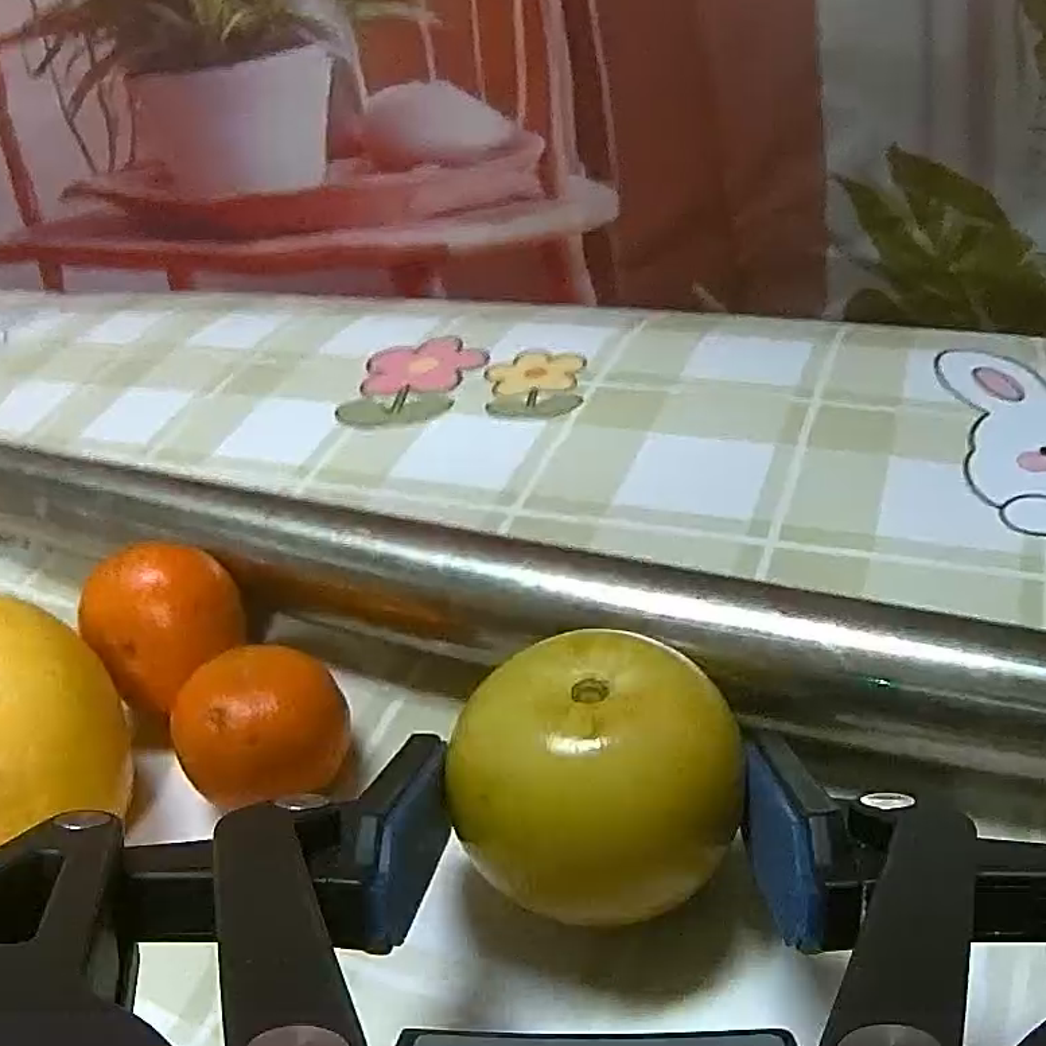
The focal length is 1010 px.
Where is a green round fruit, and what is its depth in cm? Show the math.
Location: (593, 755)
Endpoints: (446, 778), (742, 778)
Span in the image = 742 - 446 = 296 px
True span ≈ 4.0 cm
Distance = focal length · true span / span in the image = 1010 · 4.0 / 296 = 13.6 cm
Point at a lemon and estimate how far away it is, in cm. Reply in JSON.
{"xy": [3, 719], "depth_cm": 15.6}
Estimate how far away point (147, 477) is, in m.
0.24
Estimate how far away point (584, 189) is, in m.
0.52
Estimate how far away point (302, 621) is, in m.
0.23
